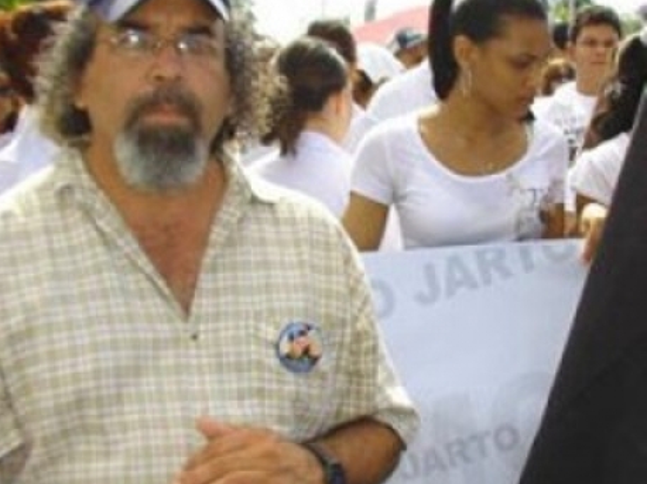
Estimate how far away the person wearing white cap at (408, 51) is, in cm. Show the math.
Opposite edges: (407, 28), (407, 69)
Physical size ≈ 26.7 cm
Size in pixels = 69 - 28 = 41 px
Focal length ≈ 1610 px
Depth = focal length × physical size / size in pixels = 1610 × 26.7 / 41 = 1048.5 cm
